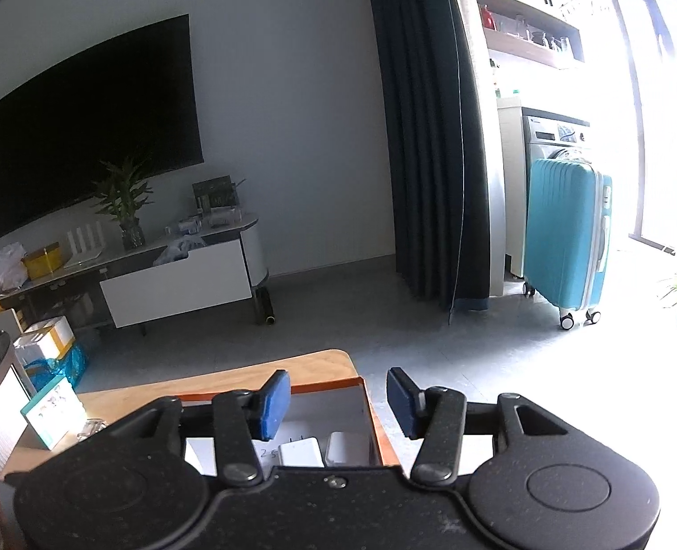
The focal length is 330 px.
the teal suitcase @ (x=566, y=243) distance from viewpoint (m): 0.99
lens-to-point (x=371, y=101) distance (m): 1.45
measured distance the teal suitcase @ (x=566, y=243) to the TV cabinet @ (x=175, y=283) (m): 1.43
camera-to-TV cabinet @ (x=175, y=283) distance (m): 1.12
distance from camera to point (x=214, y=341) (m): 1.29
